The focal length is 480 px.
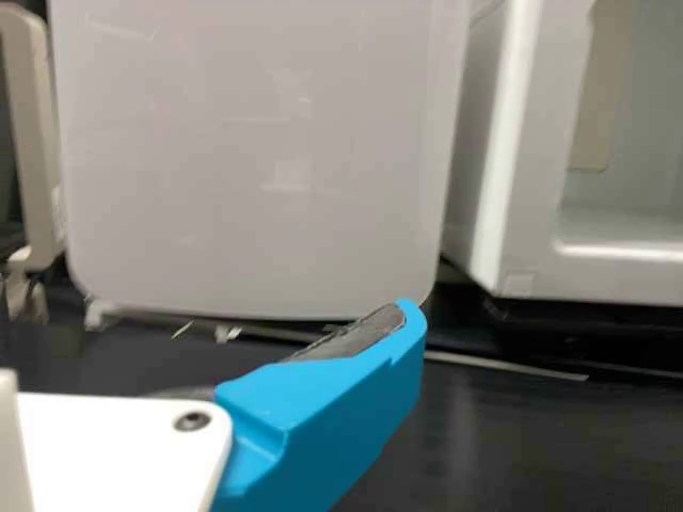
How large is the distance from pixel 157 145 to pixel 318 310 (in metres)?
0.161

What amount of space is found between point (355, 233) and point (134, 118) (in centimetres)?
16.6

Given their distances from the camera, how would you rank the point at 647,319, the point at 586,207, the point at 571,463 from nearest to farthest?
the point at 571,463, the point at 647,319, the point at 586,207

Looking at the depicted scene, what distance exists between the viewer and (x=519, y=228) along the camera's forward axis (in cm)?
32.0

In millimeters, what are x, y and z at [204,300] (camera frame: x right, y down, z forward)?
(-102, 34, 359)

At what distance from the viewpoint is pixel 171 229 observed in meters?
0.345

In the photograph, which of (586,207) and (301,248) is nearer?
(301,248)

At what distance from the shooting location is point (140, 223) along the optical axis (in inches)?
13.59

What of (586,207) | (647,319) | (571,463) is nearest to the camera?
(571,463)

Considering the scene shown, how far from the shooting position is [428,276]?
347 millimetres

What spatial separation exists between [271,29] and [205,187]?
0.366 feet

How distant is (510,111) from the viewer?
311mm

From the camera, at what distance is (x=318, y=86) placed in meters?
0.309

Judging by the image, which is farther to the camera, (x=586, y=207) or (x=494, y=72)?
(x=586, y=207)

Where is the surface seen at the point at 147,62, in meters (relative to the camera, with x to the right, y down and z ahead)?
(-0.124, -0.124, 0.311)

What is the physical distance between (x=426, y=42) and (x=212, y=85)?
0.138 meters

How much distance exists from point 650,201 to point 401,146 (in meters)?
0.405

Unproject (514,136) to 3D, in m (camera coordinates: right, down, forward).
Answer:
(0.110, -0.076, 0.307)

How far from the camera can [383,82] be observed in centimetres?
30.7

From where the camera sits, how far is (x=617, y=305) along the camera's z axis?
0.343 metres

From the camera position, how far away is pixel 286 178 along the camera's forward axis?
0.329m

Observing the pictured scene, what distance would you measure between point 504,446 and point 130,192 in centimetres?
28.7
